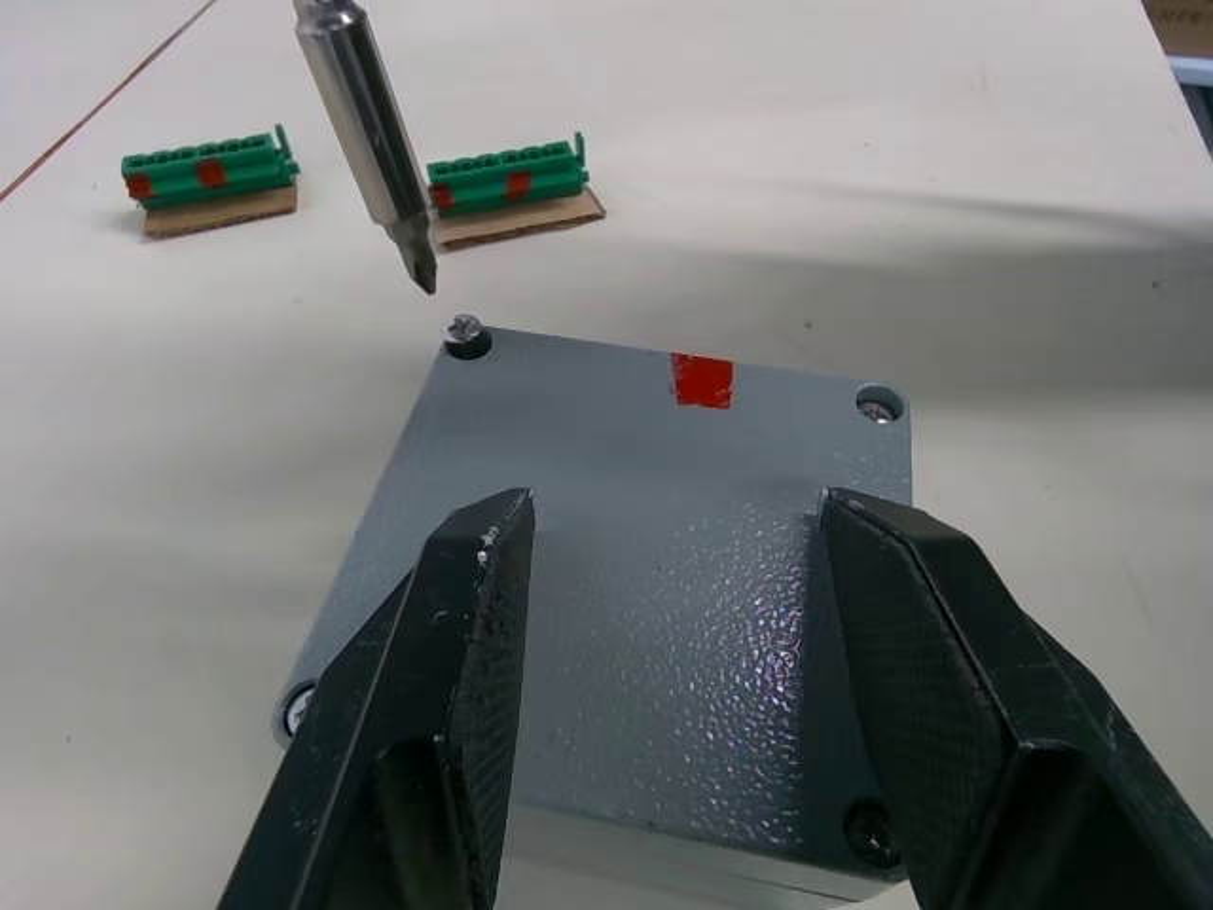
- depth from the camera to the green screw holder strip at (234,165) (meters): 0.227
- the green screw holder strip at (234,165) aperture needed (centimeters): 1.6
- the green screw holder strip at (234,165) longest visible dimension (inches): 1.9
